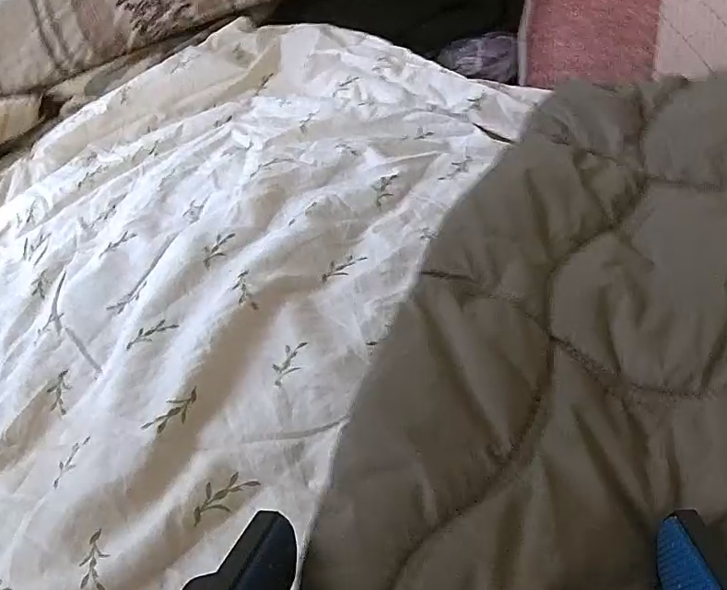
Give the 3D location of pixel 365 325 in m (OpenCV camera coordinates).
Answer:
(0.001, 0.014, 0.260)

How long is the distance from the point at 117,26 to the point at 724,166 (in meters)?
0.47

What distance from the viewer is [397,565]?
0.331 feet

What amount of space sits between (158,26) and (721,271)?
0.48 metres

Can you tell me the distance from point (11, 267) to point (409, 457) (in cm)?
33.3

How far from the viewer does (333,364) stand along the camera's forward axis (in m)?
0.24

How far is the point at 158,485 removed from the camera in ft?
0.63

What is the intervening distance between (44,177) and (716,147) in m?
0.46

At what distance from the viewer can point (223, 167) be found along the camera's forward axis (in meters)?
0.37

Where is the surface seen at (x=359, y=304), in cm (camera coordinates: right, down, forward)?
(-0.2, 0.4, 27.2)

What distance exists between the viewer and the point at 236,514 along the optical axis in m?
0.19

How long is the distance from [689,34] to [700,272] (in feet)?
0.95

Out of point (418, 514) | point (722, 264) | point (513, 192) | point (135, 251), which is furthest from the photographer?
point (135, 251)

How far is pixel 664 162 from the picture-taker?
193 mm

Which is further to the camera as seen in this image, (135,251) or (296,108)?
(296,108)

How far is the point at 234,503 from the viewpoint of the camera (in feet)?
0.62

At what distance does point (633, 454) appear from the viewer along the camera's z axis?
112mm

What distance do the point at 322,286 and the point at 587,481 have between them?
191 millimetres

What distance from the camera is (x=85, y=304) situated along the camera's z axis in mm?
290

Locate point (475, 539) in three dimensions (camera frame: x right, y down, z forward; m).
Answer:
(0.021, 0.048, 0.102)

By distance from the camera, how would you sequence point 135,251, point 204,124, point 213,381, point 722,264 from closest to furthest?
point 722,264 < point 213,381 < point 135,251 < point 204,124

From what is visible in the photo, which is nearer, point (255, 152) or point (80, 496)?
point (80, 496)
